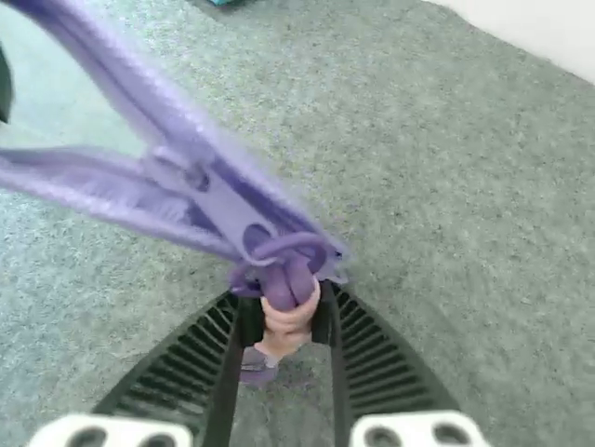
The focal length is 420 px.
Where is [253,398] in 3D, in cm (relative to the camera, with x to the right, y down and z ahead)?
(-2.8, 9.2, 22.4)

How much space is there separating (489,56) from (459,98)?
65 mm

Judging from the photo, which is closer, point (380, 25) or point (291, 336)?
point (291, 336)

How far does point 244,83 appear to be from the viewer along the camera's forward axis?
36.1 centimetres

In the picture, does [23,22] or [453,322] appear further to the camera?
[23,22]

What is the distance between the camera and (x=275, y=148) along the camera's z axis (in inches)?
12.51

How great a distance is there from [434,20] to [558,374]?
0.331 meters

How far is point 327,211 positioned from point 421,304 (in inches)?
3.38

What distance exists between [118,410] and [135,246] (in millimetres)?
209

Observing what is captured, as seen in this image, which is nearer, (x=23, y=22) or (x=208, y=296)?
(x=208, y=296)

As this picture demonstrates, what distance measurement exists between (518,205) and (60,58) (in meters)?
0.401

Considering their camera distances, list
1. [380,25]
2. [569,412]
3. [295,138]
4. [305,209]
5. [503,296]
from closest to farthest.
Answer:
[569,412] < [503,296] < [305,209] < [295,138] < [380,25]

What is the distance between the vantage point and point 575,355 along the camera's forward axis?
233 millimetres

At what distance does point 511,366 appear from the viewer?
0.755ft

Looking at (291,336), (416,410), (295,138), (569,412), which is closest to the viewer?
(416,410)

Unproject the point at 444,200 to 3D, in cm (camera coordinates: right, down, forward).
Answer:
(9.6, -1.6, 29.2)

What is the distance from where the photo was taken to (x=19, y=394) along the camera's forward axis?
22.6 cm

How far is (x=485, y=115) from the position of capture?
33.8 cm

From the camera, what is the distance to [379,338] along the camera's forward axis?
0.101m

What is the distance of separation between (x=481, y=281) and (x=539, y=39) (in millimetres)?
247

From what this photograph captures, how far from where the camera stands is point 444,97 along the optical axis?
350 millimetres

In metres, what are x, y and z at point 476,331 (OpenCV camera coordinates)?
(0.097, 0.061, 0.241)

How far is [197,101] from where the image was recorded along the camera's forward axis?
13.71 inches
